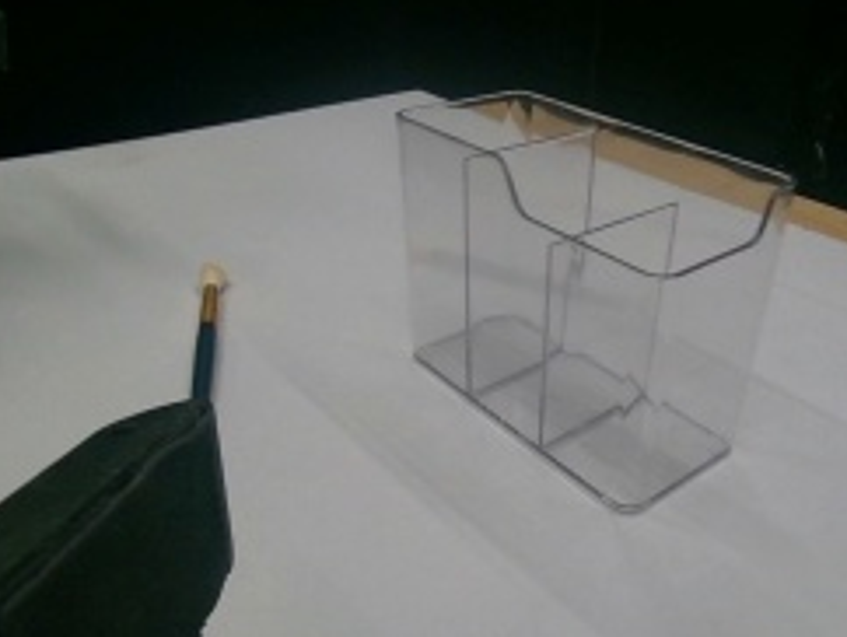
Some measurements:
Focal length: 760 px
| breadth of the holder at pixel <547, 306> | 12.9cm |
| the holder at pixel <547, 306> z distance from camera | 23.1cm |
